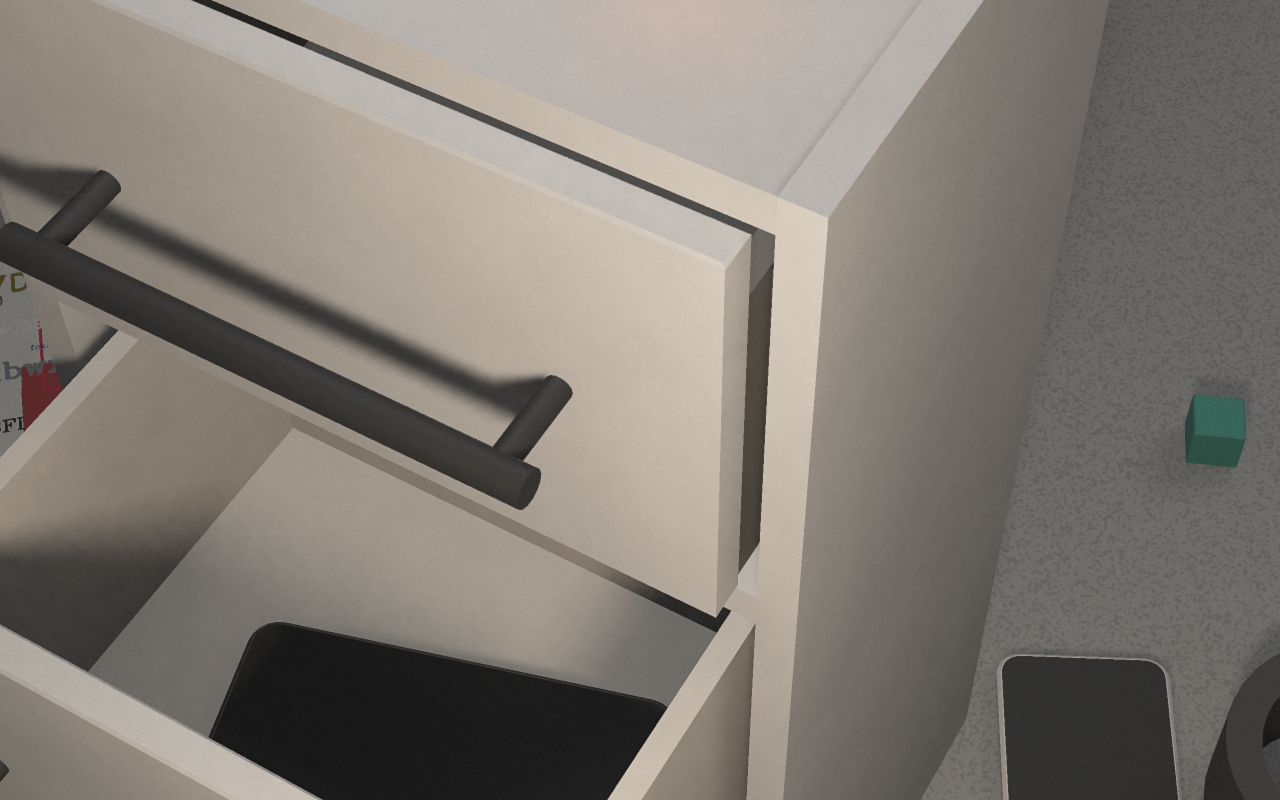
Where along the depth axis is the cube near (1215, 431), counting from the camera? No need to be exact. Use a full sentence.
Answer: The estimated depth of the cube near (1215, 431) from the camera is 102 centimeters.
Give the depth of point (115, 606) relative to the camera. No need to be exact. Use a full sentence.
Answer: The image puts point (115, 606) at a depth of 78 centimeters.
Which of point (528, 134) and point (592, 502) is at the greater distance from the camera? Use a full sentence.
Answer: Depth comparison of point (528, 134) and point (592, 502): the farther is point (528, 134).
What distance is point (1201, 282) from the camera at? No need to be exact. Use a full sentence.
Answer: Point (1201, 282) has a depth from the camera of 110 centimeters.
